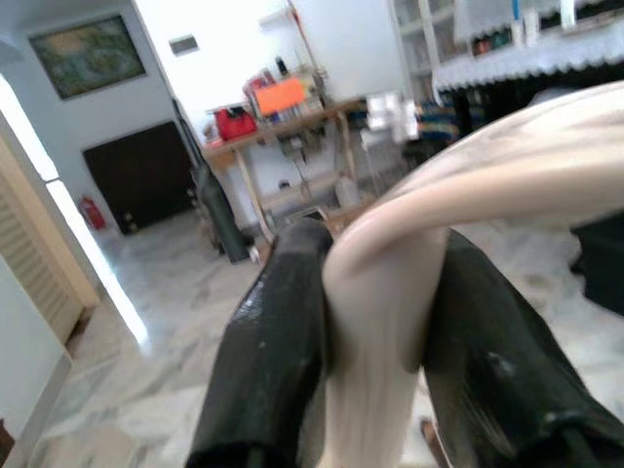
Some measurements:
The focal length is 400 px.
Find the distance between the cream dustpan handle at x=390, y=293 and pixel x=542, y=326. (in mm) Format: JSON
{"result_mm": 25}
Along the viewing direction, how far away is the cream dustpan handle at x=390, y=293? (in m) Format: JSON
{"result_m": 0.065}
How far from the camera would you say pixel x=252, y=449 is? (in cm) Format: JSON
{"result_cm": 6.2}
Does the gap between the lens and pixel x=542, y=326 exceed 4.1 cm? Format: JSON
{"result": true}
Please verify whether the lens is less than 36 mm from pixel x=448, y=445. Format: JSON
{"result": false}
